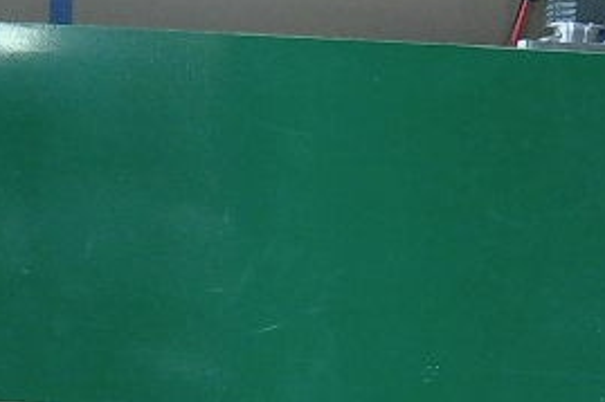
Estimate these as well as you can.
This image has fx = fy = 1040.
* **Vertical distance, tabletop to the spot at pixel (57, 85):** 0.067 m
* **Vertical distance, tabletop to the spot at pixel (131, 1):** 0.000 m
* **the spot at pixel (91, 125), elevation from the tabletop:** 0.067 m
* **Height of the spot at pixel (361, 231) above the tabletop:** 0.068 m
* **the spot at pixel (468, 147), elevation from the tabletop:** 0.068 m
